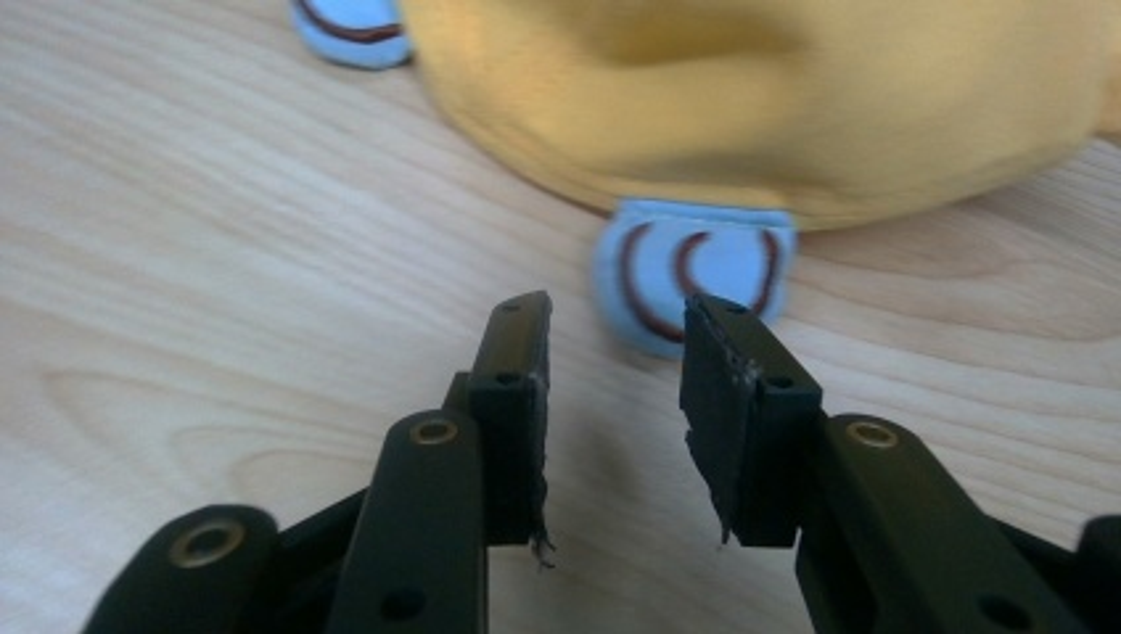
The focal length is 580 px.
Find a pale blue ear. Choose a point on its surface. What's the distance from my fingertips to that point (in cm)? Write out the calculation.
Where the fingertips would meet: at (605, 350), depth: about 11.2 cm
Pale blue ear: at (347, 30), depth: about 15.8 cm
Forward = object depth - fingertip depth = 15.8 - 11.2 = 4.6 cm
Right of the fingertips: about -6.7 cm
Down from the fingertips: about -8.6 cm
Total distance = sqrt(forward^2 + right^2 + down^2) = sqrt(4.6^2 + (-6.7)^2 + (-8.6)^2) = 11.8 cm
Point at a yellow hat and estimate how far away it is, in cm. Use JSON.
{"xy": [775, 83], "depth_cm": 12.2}
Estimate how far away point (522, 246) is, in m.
0.15
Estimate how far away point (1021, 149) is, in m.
0.13
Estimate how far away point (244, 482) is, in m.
0.12
